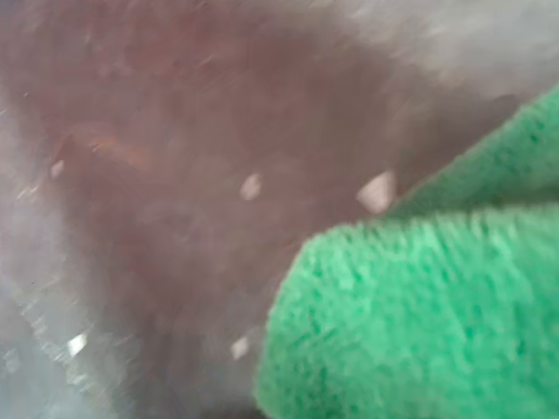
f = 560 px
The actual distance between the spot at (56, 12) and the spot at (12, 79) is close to 5.8 cm.
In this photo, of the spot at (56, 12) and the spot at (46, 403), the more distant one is the spot at (56, 12).
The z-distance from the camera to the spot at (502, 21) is 11.6 cm.
